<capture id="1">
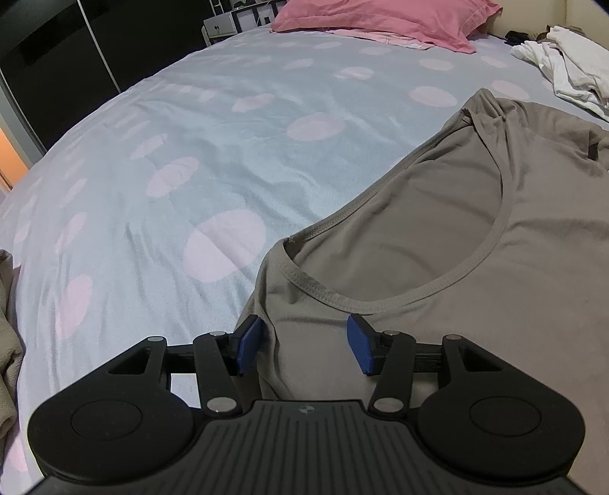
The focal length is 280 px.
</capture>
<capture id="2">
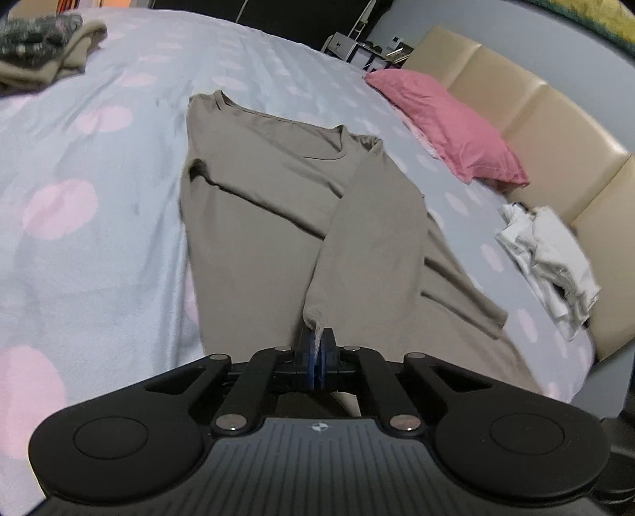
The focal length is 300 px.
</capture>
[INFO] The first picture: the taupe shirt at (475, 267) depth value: 16.1 cm
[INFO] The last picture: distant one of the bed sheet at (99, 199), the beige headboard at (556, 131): the beige headboard
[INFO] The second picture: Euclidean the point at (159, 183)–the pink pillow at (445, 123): 88.5 cm
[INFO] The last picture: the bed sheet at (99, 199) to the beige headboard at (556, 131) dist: 128.9 cm
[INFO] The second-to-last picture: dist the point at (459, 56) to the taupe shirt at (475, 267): 55.4 cm
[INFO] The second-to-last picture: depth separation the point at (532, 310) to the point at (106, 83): 122.1 cm
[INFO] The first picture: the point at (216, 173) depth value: 27.6 cm
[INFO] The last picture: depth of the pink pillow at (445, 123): 81.4 cm
